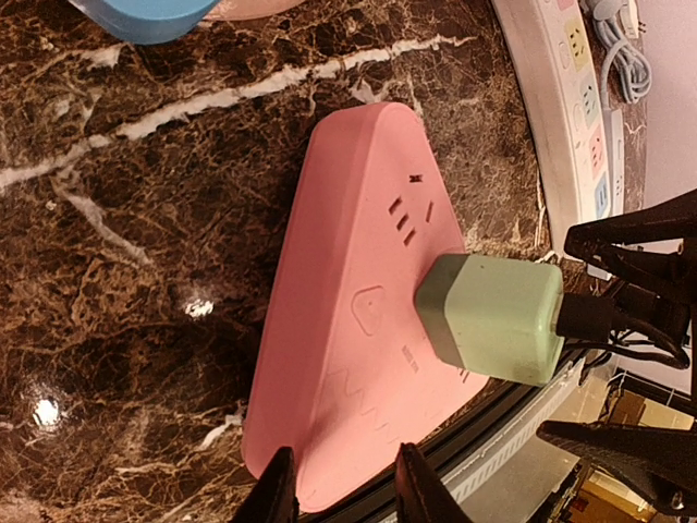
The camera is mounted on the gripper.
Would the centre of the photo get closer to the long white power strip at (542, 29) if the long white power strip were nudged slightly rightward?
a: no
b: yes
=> a
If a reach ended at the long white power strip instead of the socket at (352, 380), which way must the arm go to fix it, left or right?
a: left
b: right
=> a
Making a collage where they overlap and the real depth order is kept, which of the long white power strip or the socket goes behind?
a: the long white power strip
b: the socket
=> a
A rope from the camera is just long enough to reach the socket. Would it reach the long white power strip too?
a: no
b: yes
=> a
